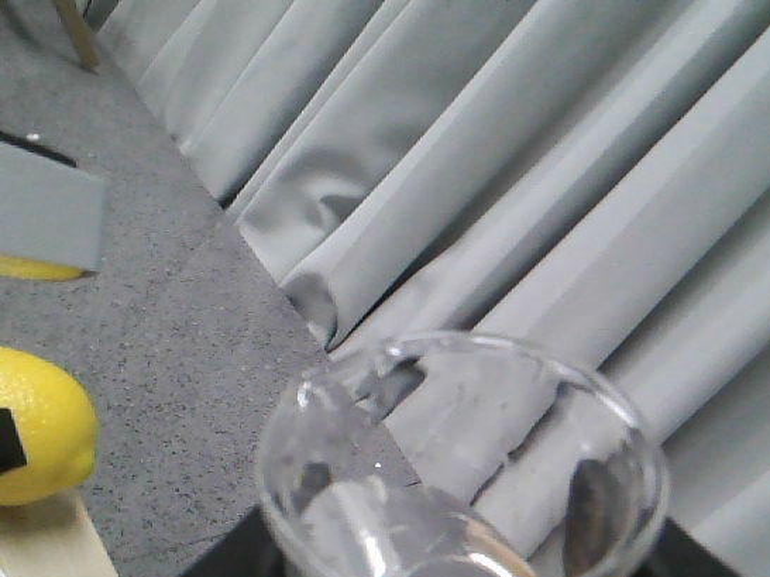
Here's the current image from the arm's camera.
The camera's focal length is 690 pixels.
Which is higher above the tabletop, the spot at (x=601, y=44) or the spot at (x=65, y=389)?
The spot at (x=601, y=44).

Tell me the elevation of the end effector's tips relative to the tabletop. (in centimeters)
Roughly 25.2 centimeters.

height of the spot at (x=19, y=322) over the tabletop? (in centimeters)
Roughly 0.0 centimeters.

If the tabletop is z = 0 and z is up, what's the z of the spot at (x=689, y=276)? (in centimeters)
Roughly 29.2 centimeters.

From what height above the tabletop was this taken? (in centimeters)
Roughly 30.8 centimeters.

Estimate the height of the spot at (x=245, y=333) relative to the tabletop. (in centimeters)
Roughly 0.0 centimeters.

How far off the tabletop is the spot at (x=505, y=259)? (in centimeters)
Roughly 19.9 centimeters.

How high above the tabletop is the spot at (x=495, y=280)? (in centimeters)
Roughly 17.8 centimeters.

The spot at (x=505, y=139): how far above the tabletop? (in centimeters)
Roughly 26.7 centimeters.

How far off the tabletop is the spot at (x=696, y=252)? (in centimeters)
Roughly 30.9 centimeters.

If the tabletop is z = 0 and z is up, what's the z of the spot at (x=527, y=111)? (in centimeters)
Roughly 29.7 centimeters.

